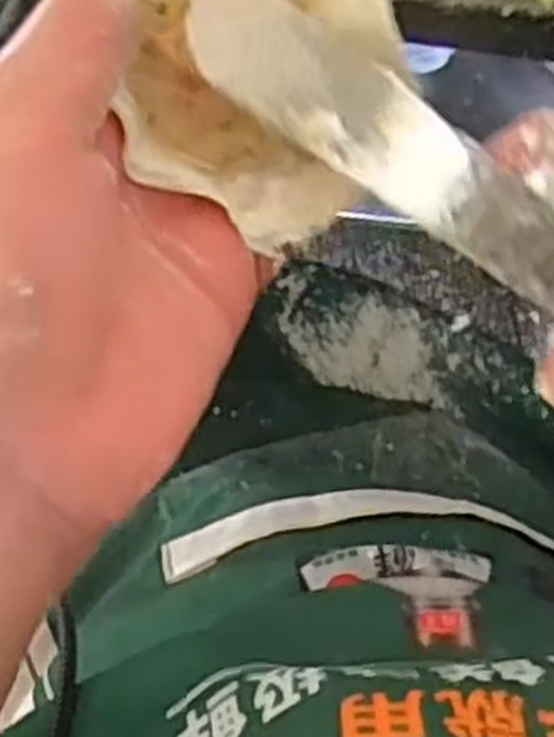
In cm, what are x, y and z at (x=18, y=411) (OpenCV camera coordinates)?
(-4.8, 0.8, 19.1)

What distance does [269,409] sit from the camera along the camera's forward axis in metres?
0.52

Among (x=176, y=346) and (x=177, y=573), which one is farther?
(x=177, y=573)

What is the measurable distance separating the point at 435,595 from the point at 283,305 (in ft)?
1.05

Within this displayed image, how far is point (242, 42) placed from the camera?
211 mm

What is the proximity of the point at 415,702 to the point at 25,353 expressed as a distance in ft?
0.37

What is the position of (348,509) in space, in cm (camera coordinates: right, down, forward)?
(2.8, 5.5, 39.4)

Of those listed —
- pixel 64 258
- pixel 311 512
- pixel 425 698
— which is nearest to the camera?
pixel 64 258

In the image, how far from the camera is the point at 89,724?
27.3cm

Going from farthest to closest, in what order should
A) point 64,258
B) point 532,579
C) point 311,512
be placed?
point 311,512 → point 532,579 → point 64,258

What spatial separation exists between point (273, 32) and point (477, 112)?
0.69 meters

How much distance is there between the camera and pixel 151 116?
0.791 feet

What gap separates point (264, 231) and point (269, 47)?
0.05 meters

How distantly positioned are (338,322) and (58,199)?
0.40 m

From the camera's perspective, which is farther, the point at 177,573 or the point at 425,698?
the point at 177,573

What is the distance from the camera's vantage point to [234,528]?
394 mm

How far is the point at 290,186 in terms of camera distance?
25.0 cm

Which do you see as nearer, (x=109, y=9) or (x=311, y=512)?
(x=109, y=9)

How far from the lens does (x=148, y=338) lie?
0.720 ft

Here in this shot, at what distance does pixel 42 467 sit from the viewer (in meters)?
0.20

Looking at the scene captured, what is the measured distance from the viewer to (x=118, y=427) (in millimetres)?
208

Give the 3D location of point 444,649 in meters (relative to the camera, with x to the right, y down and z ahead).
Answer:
(0.047, 0.078, 0.282)
